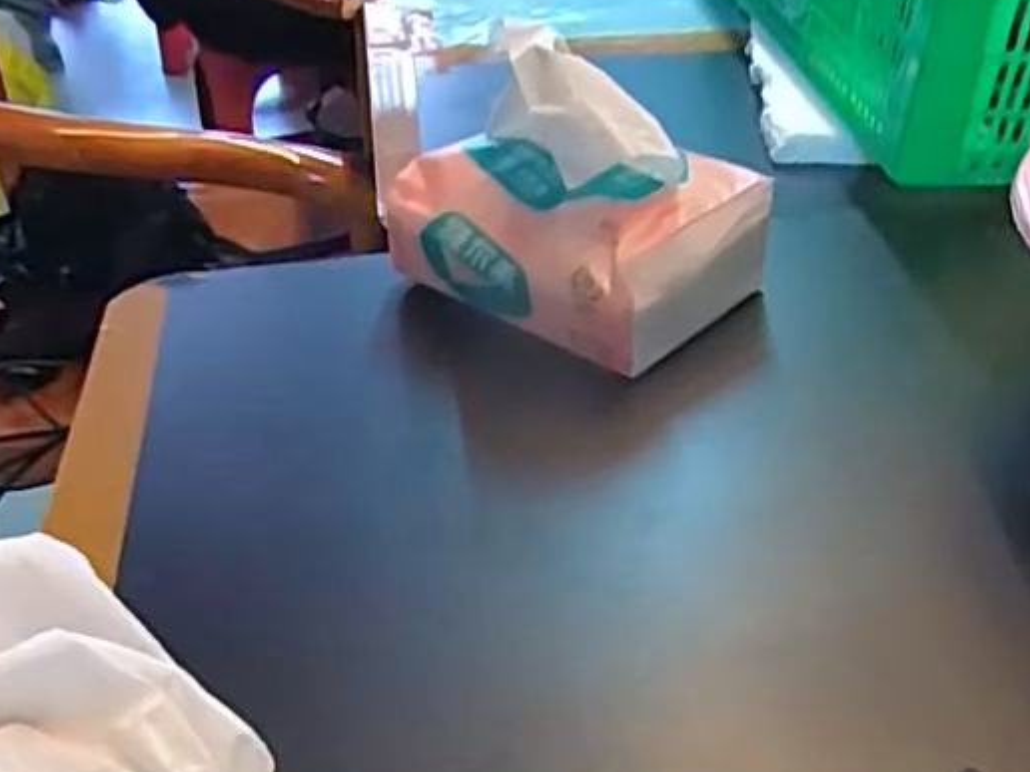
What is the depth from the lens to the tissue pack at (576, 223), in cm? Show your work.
Edges: (426, 151), (697, 336)
True span parallel to the image plane ~ 13.6 cm
Span in pixels = sqrt((697 - 426)**2 + (336 - 151)**2) = 328 px
Focal length ~ 1120 px
Depth = focal length * true span / span in pixels = 1120 * 13.6 / 328 = 46.4 cm
